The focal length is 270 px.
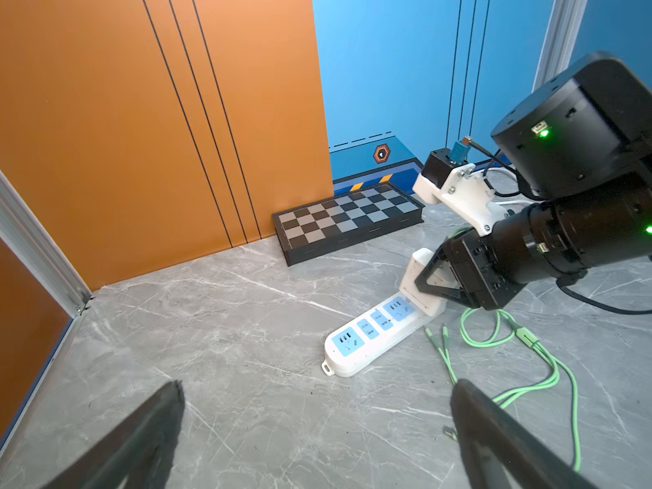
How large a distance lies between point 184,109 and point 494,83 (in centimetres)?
72.2

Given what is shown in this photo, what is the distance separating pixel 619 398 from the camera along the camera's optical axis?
0.306 m

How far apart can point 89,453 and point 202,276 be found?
0.538m

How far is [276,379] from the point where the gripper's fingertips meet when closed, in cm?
30.4

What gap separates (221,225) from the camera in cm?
62.9

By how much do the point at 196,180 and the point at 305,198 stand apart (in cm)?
24.2

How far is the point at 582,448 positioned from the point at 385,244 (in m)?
0.370

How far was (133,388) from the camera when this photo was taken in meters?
0.381

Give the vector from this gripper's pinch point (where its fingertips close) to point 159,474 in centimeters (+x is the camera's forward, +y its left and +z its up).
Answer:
(-1.7, 4.6, -1.3)

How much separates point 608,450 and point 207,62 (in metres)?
0.715

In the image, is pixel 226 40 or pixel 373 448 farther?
pixel 226 40

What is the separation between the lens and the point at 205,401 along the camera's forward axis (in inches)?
13.99

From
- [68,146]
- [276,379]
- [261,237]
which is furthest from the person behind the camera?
[261,237]

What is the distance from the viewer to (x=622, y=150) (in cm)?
16.4

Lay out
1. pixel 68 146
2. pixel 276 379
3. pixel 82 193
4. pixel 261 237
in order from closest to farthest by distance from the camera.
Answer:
1. pixel 276 379
2. pixel 68 146
3. pixel 82 193
4. pixel 261 237

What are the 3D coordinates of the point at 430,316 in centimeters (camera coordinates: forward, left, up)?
(39.9, -14.9, -9.6)

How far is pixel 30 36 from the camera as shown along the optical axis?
39.0cm

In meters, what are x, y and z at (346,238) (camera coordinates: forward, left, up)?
(0.564, -0.041, 0.012)

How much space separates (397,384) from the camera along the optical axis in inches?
13.57

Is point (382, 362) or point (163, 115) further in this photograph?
point (163, 115)

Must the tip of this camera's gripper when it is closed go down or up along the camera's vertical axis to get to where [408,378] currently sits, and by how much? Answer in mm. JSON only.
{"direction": "down", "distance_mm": 107}

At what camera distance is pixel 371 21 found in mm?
532

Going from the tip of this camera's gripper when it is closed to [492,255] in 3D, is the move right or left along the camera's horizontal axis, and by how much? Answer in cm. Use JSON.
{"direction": "right", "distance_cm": 15.3}

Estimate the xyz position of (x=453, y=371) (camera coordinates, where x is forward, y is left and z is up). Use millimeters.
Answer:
(349, -159, -148)

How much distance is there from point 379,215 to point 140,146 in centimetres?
48.4

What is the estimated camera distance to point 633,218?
174 millimetres
